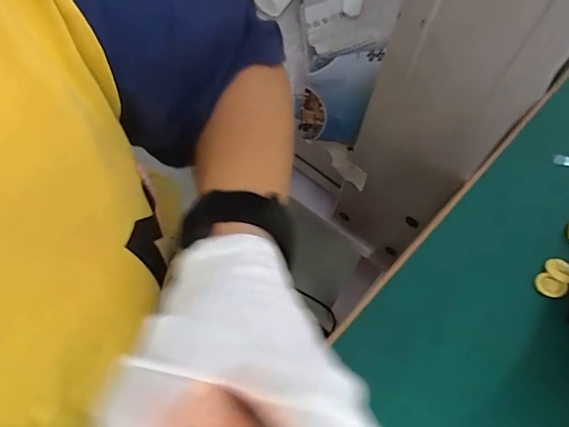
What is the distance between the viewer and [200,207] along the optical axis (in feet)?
0.762

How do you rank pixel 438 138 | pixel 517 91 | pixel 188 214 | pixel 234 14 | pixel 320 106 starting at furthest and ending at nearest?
pixel 320 106 → pixel 438 138 → pixel 517 91 → pixel 234 14 → pixel 188 214

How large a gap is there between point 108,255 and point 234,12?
6.66 inches

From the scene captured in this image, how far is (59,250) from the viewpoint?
7.14 inches

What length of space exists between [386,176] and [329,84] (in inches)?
4.08

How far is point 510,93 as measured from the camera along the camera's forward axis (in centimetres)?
31.8

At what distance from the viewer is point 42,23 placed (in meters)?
0.172

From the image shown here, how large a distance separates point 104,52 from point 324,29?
0.347 m

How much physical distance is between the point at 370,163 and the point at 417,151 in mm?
51

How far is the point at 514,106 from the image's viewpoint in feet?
1.053

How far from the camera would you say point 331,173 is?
1.794 ft

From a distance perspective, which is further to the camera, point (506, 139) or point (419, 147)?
point (419, 147)

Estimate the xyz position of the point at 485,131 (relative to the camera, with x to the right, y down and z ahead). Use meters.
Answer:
(0.152, -0.062, 0.348)

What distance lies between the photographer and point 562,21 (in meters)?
0.256

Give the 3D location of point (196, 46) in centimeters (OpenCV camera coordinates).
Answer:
(-4.9, -9.3, 24.3)

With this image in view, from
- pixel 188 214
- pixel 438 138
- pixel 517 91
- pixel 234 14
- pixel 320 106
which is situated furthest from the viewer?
pixel 320 106

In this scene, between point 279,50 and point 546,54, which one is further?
point 279,50

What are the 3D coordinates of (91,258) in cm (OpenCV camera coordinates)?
(-8.5, 2.0, 18.9)

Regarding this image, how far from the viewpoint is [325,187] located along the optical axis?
59.1 cm

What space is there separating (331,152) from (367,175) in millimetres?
67

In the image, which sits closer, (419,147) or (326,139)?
(419,147)

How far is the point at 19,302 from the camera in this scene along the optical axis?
6.94 inches

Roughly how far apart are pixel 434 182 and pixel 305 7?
0.814 ft
